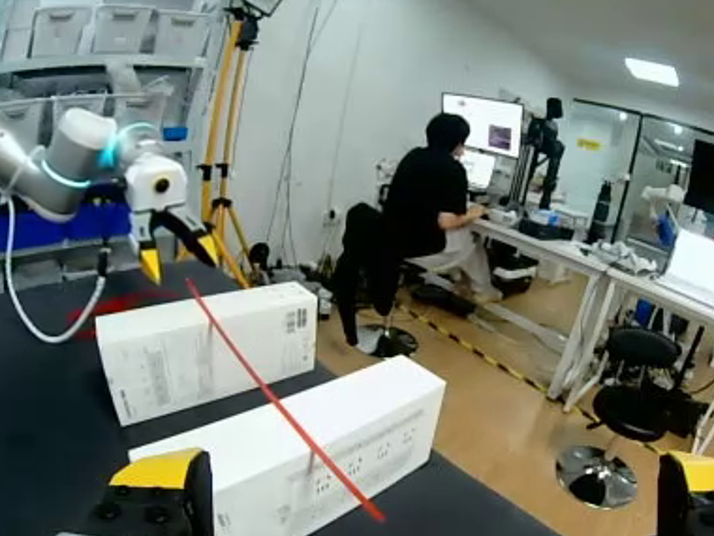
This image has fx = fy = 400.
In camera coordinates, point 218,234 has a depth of 219.6 centimeters.
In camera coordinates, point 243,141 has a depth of 246.4 centimeters.
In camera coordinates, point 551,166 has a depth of 299.7 centimeters.
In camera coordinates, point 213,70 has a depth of 172.1 centimeters.
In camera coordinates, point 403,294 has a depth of 289.6 centimeters.
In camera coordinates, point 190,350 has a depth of 41.1 centimeters.
